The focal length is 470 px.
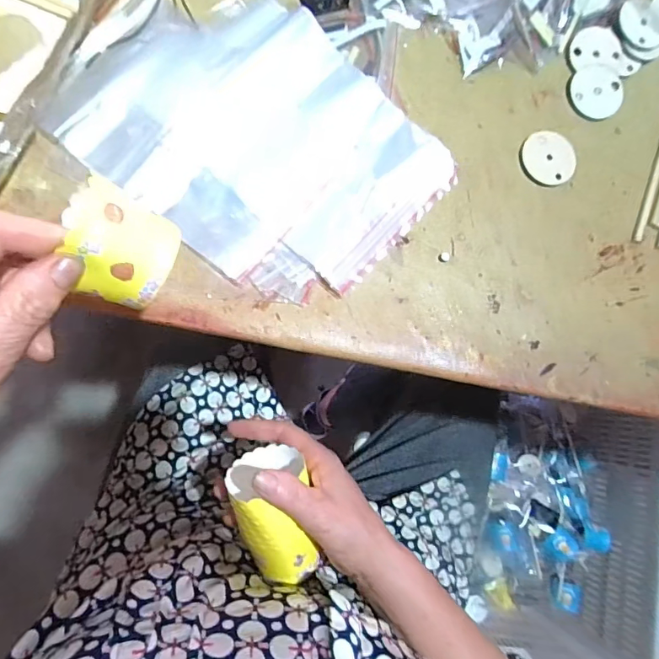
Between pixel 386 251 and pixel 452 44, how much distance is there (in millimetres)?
173

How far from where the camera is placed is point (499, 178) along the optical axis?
35.3cm

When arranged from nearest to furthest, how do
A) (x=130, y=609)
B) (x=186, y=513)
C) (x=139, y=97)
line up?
(x=130, y=609)
(x=139, y=97)
(x=186, y=513)

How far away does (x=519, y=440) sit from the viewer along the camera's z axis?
36.57 inches

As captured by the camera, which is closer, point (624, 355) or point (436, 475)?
point (624, 355)

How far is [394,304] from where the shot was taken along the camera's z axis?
33.4 cm

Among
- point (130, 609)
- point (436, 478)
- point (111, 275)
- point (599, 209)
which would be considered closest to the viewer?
point (111, 275)

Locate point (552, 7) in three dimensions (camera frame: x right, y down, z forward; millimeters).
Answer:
(169, -244, 355)

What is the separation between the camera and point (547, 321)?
346mm

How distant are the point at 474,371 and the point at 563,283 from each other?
3.90 inches

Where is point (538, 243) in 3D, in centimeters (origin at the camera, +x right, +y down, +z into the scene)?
(15.8, -6.5, 35.5)

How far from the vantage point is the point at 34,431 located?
0.943 m

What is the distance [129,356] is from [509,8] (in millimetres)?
919

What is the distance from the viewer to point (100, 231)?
0.212m

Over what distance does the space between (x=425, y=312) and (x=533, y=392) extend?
0.318 feet

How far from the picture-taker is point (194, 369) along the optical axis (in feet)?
1.678

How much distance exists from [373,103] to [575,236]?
0.181 metres

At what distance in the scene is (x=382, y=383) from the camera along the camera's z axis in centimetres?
76.3

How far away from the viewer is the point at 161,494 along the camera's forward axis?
44.1 centimetres

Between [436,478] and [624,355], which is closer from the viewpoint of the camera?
[624,355]

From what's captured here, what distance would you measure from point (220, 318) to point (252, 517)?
139 millimetres

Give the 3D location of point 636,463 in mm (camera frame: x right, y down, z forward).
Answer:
(543, 236, 828)

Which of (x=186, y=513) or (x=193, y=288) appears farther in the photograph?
(x=186, y=513)
